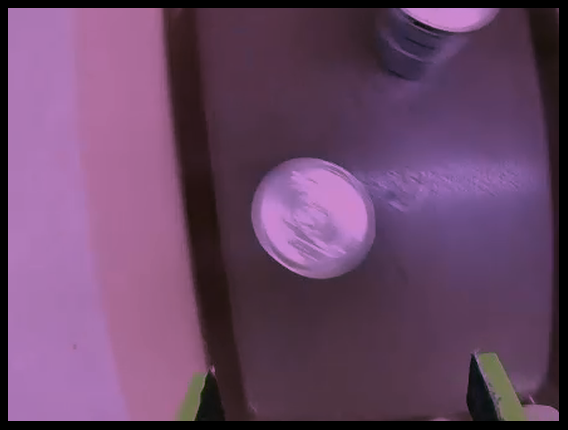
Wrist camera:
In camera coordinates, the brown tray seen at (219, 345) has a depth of 12.8 inches.
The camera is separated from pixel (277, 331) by 13.2 inches.
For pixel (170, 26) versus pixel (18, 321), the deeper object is pixel (18, 321).
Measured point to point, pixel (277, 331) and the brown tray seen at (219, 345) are 1.8 inches apart.
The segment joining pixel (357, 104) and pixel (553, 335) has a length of 9.3 inches.
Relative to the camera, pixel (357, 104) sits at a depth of 12.2 inches.
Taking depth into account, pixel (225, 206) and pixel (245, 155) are 1.6 inches apart.
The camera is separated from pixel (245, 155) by 12.7 inches.
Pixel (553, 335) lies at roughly 12.1 inches from the camera.
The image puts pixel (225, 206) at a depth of 12.9 inches.
